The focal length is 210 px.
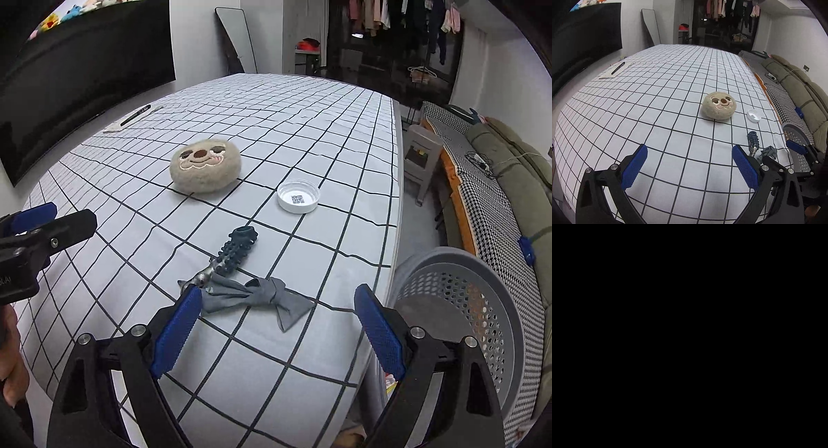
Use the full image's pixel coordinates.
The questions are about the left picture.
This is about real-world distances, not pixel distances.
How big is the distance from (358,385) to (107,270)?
8.48 inches

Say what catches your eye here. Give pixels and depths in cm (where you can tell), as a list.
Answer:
- grey cloth bow (262, 296): 12.8 cm
- white cap (298, 196): 20.7 cm
- grey basket (484, 311)

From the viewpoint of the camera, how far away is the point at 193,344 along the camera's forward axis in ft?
0.382

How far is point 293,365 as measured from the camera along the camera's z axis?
0.109 m

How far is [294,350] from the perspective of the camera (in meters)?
0.114

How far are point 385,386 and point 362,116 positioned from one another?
50.5 cm

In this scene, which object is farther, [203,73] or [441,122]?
[441,122]

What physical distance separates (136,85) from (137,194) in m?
1.490

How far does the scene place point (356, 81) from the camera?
2.690 meters

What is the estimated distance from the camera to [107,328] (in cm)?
11.3

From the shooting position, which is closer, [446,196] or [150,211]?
[150,211]

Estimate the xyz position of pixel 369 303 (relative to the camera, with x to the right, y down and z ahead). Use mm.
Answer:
(47, 35, 97)

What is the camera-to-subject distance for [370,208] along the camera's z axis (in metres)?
0.197

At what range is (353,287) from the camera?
14.1 cm

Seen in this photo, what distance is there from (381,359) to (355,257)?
0.097m

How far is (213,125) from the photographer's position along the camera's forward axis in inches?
13.41

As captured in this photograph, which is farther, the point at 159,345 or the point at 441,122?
the point at 441,122

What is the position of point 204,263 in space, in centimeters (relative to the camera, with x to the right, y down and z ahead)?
(-5.6, 2.2, 15.6)
